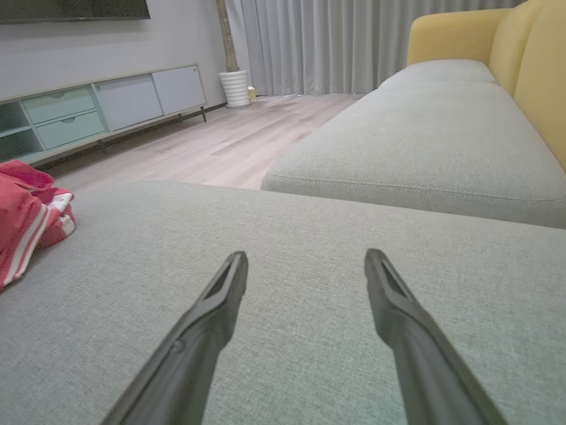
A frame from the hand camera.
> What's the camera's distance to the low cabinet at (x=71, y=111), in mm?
1927 mm
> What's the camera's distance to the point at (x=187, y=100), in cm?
269.5 cm
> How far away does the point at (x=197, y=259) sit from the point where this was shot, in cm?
27.9 cm
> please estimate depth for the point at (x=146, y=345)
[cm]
19.8 cm
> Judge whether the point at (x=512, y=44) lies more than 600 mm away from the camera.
yes
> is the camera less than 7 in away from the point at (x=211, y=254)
no
